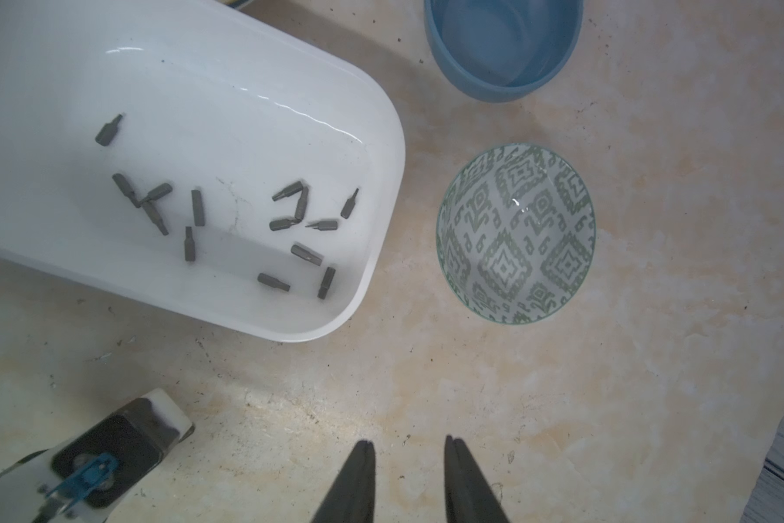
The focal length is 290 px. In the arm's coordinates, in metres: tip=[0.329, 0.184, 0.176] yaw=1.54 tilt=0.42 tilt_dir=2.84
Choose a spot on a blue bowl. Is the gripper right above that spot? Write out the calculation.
Blue bowl: at (501, 44)
Going straight down, the gripper lands at: (395, 324)
Error right in the picture ≈ 0.087 m
Error up in the picture ≈ 0.222 m
Picture right, in the arm's axes = (cos(yaw), sin(yaw)) = (cos(1.54), sin(1.54)) = (0.031, 1.000)
Picture up, in the arm's axes = (-sin(yaw), cos(yaw)) = (-1.000, 0.031)
Move = error right × picture right + error up × picture up = 0.087 × (0.031, 1.000) + 0.222 × (-1.000, 0.031) = (-0.219, 0.094) m
New position = tip + move = (0.329, 0.184) + (-0.219, 0.094) = (0.110, 0.278) m
Distance to move = √((-0.219)² + 0.094²) = 0.238 m
Lined up (within 0.02 m)? 0.238 ≥ 0.02, so no
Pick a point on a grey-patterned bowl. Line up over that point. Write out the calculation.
Grey-patterned bowl: at (516, 222)
Going straight down, the gripper lands at: (395, 324)
Error right in the picture ≈ 0.102 m
Error up in the picture ≈ 0.083 m
Picture right, in the arm's axes = (cos(yaw), sin(yaw)) = (cos(1.54), sin(1.54)) = (0.031, 1.000)
Picture up, in the arm's axes = (-sin(yaw), cos(yaw)) = (-1.000, 0.031)
Move = error right × picture right + error up × picture up = 0.102 × (0.031, 1.000) + 0.083 × (-1.000, 0.031) = (-0.080, 0.105) m
New position = tip + move = (0.329, 0.184) + (-0.080, 0.105) = (0.249, 0.289) m
Distance to move = √((-0.080)² + 0.105²) = 0.132 m
Already lined up (within 0.02 m)? 0.132 ≥ 0.02, so no
